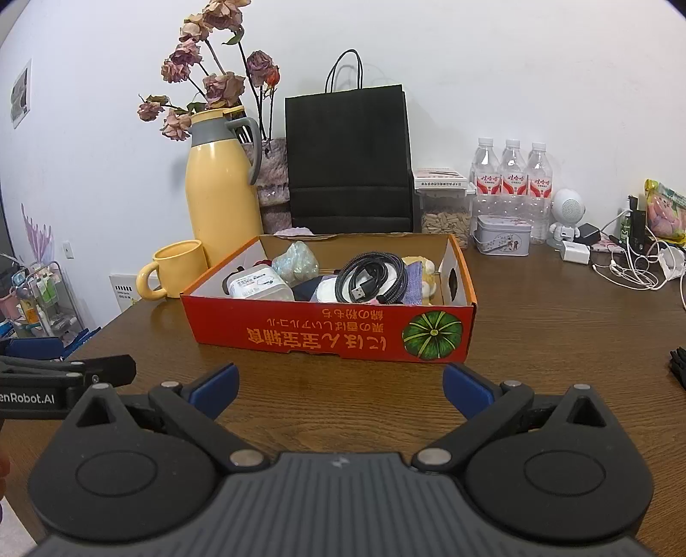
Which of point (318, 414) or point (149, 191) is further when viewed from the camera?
point (149, 191)

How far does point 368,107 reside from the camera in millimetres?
536

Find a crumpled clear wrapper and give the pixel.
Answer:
(296, 261)

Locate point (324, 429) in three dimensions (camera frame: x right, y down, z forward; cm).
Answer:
(-1.5, 12.1, 25.1)

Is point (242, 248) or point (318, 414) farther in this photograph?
point (242, 248)

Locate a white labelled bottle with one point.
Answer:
[257, 284]

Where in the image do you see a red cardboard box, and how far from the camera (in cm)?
(326, 334), 32.1 cm

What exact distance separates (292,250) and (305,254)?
0.021 m

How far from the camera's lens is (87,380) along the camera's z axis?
0.123m

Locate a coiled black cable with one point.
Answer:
(371, 278)

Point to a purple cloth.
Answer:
(412, 278)

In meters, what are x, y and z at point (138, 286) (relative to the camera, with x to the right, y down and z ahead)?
(-0.336, 0.001, 0.452)

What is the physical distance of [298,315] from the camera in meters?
0.317

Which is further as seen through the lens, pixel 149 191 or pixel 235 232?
pixel 149 191

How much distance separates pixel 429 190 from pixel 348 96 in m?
0.242

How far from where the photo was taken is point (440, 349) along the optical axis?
0.993 feet

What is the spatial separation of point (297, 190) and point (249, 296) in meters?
0.380

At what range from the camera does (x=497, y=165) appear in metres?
0.584

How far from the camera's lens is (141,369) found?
0.332 m

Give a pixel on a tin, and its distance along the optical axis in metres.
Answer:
(502, 241), 0.552 metres

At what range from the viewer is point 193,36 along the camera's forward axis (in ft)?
1.433

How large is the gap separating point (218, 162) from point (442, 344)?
1.534 feet

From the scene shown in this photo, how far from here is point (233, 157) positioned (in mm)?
518
